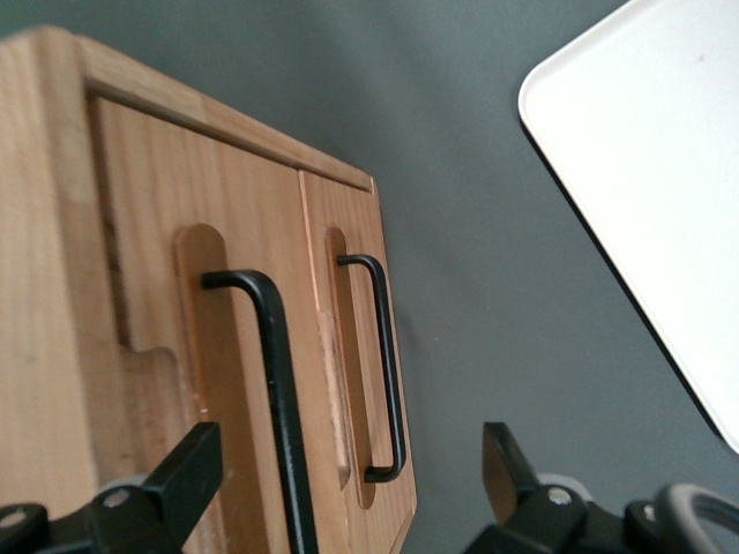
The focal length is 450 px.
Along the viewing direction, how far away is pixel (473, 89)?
Pixel (473, 89) sits about 415 millimetres away.
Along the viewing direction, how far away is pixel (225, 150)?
Pixel (225, 150) sits about 219 millimetres away.
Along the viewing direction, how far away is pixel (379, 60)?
Pixel (379, 60) sits about 442 millimetres away.
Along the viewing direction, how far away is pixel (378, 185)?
Pixel (378, 185) sits about 453 millimetres away.
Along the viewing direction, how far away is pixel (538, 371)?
Pixel (538, 371) sits about 417 millimetres away.
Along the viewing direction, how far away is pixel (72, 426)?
Pixel (72, 426) sits about 139 millimetres away.
